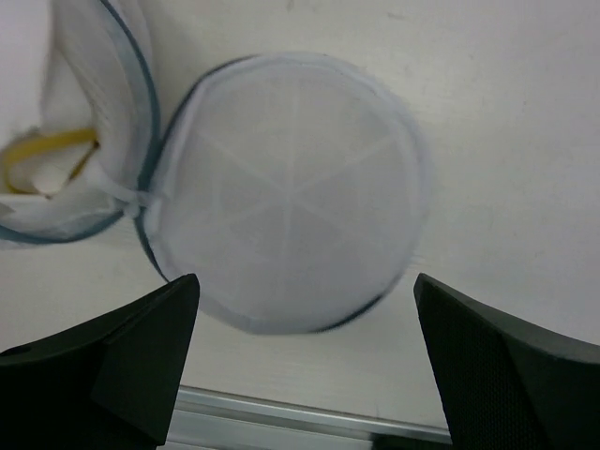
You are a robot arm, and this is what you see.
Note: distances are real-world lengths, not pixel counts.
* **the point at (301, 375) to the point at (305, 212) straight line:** 12.3 cm
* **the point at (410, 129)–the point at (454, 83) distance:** 3.8 cm
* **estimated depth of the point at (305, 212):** 24.6 cm
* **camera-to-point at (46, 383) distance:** 6.3 cm
